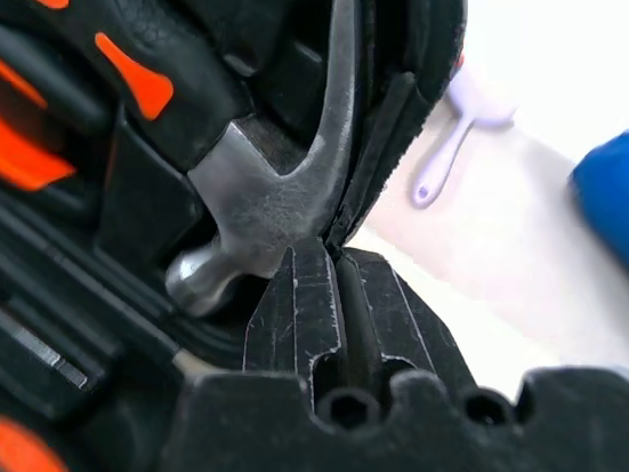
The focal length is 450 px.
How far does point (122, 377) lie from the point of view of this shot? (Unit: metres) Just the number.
0.153
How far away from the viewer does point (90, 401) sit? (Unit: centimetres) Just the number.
14.3
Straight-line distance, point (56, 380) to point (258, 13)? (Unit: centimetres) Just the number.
12.7
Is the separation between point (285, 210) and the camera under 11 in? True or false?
True
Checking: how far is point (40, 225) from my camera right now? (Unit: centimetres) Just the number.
15.4
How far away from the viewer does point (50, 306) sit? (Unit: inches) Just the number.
6.1
